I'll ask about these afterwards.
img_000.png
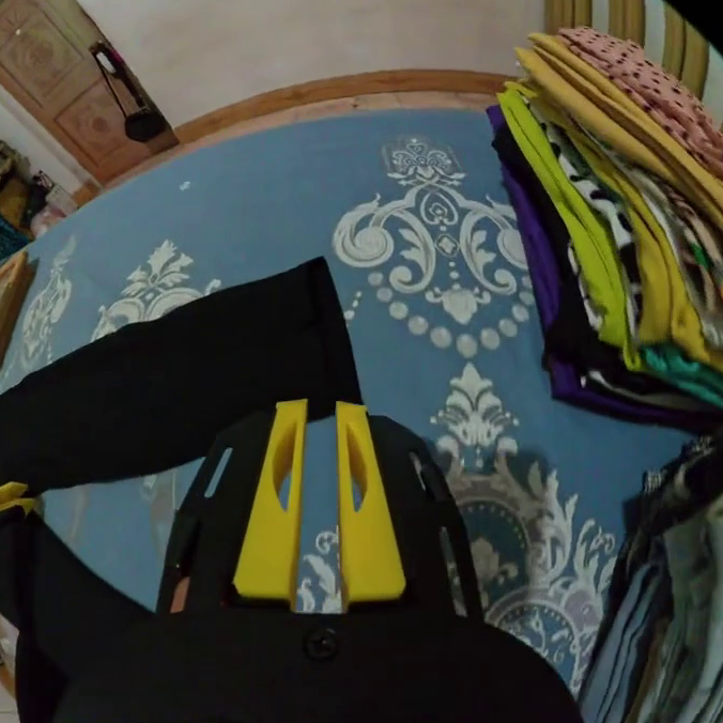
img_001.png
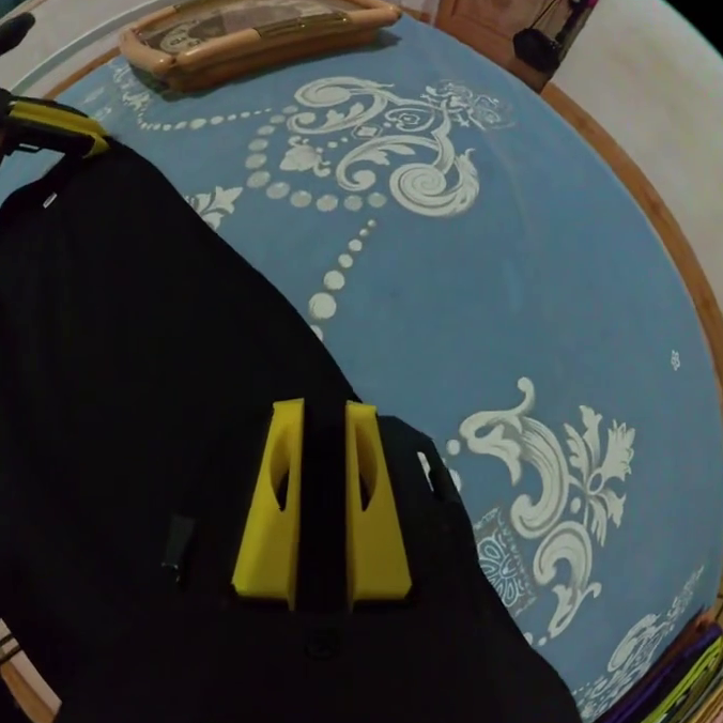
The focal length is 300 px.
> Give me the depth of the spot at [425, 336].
Roughly 235 mm from the viewpoint.
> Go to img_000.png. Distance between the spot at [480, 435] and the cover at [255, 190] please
That's roughly 478 mm.
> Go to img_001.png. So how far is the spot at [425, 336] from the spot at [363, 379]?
approx 60 mm
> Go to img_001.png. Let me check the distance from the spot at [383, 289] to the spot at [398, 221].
About 70 mm.
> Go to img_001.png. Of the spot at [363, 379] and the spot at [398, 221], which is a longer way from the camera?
That's the spot at [398, 221].
